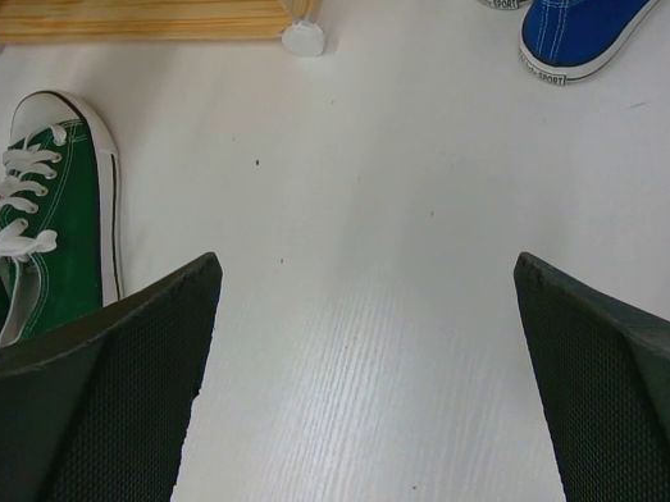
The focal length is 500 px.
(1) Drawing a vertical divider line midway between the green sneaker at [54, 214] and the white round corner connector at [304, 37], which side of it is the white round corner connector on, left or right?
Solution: Right
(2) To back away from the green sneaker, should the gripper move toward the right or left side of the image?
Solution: Right
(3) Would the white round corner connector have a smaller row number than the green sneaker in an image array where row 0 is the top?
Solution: Yes
